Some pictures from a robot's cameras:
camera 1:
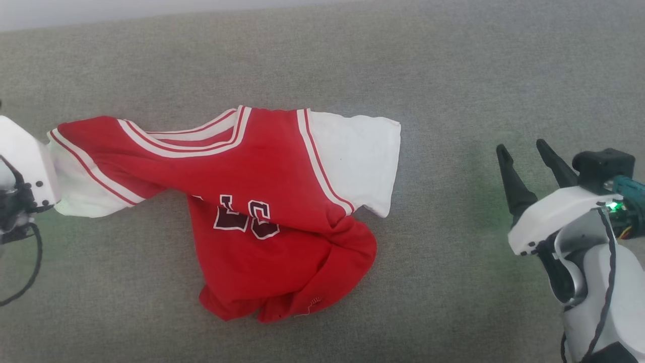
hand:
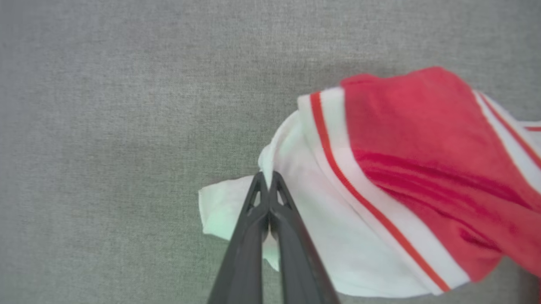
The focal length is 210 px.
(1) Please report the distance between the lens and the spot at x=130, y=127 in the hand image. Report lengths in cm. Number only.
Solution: 13.5
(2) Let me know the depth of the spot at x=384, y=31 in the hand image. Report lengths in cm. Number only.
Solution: 13.0
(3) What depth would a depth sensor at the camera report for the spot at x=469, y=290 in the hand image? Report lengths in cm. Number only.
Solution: 12.8
